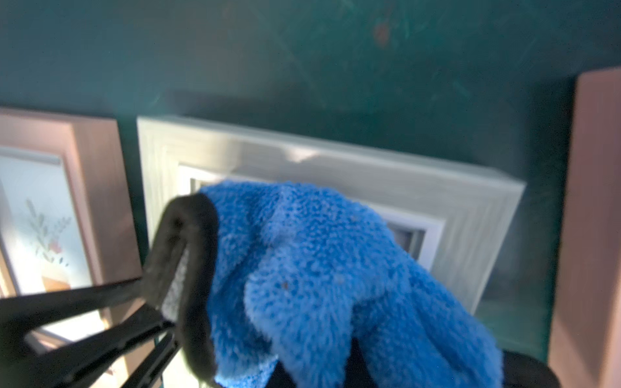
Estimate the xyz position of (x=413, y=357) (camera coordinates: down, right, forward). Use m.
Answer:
(0.043, 0.029, 0.063)

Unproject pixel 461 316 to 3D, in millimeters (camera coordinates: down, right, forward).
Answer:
(35, 47, 69)

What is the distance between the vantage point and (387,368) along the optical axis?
0.206ft

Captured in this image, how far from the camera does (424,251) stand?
85 millimetres

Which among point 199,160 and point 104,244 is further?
point 104,244

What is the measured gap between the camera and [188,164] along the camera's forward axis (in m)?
0.095

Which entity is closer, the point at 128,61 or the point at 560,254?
the point at 560,254

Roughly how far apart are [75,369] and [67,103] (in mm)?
137

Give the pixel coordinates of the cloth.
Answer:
(320, 269)

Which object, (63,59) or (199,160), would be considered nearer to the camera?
(199,160)

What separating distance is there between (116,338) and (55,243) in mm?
104

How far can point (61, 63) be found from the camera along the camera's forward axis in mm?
123

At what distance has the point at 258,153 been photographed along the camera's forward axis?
87 millimetres

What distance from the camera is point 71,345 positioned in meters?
0.085

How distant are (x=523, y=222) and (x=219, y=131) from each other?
0.429 ft

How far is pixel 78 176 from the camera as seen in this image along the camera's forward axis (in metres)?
0.118

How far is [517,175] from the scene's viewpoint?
88 millimetres
